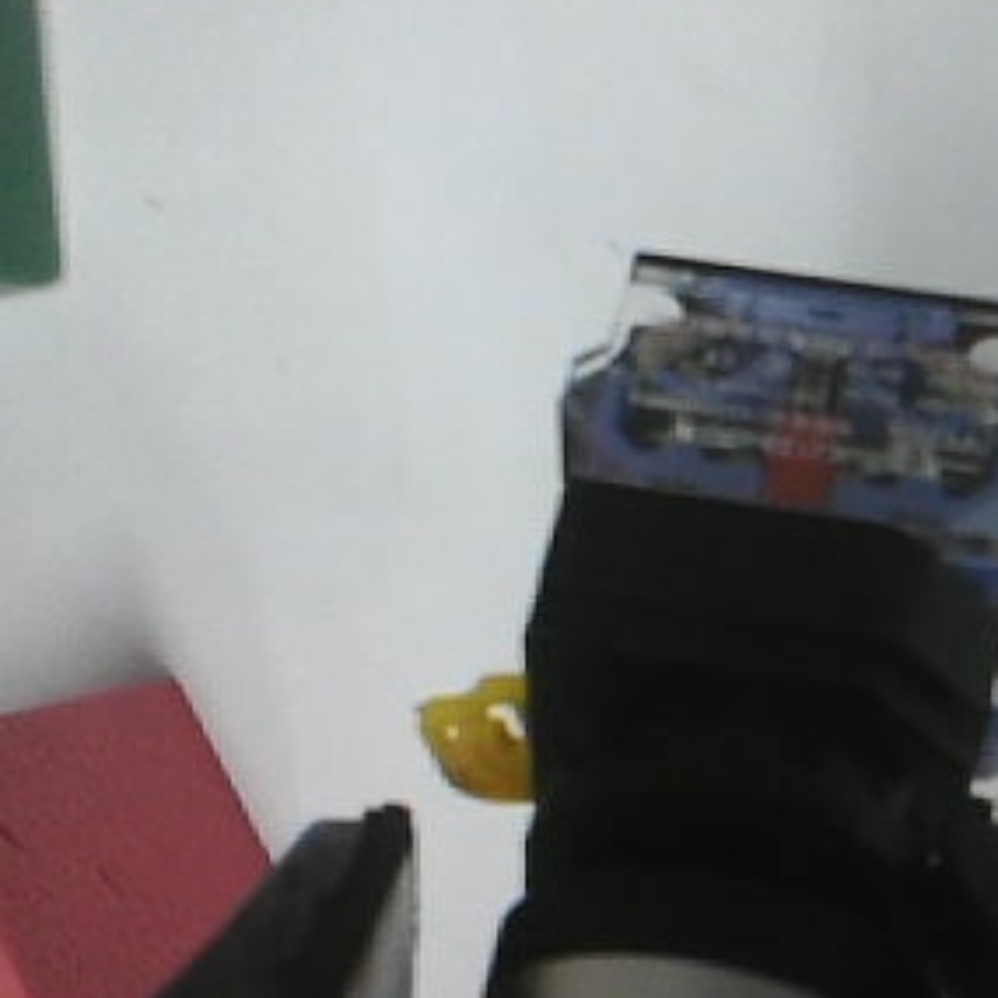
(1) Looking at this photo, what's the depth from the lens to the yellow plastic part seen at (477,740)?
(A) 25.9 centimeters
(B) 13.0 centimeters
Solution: (B)
